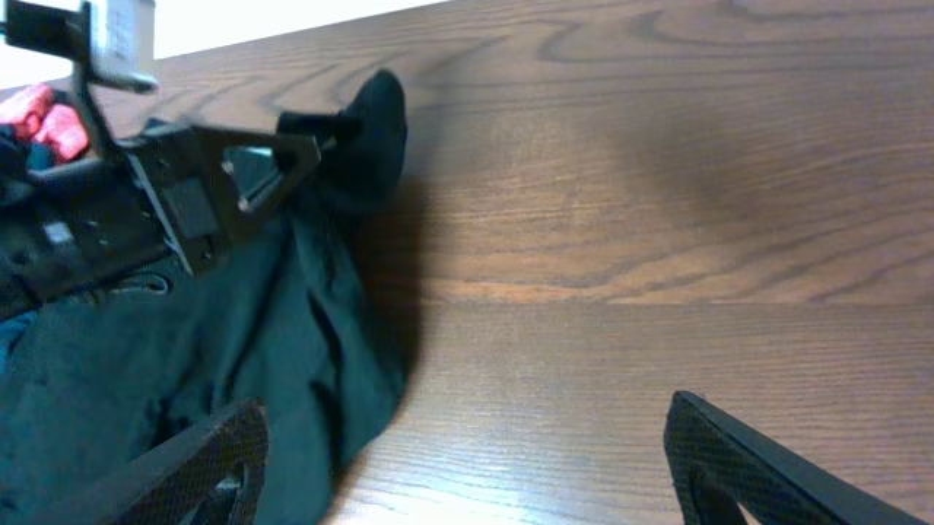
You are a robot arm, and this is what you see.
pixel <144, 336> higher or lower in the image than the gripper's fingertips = Higher
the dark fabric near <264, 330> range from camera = 0.422 m
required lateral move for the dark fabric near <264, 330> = Left
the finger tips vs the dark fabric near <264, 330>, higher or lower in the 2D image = Lower
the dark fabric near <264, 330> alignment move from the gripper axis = Left 0.179 m / down 0.161 m
